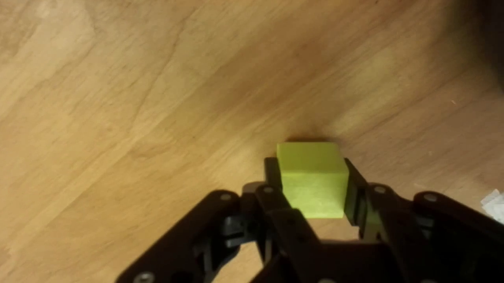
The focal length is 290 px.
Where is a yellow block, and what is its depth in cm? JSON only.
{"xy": [312, 198], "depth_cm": 15.0}
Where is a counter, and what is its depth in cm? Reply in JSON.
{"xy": [118, 98], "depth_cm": 16.7}
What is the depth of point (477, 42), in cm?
15.5
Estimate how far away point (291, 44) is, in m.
0.155
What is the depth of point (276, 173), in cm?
14.6
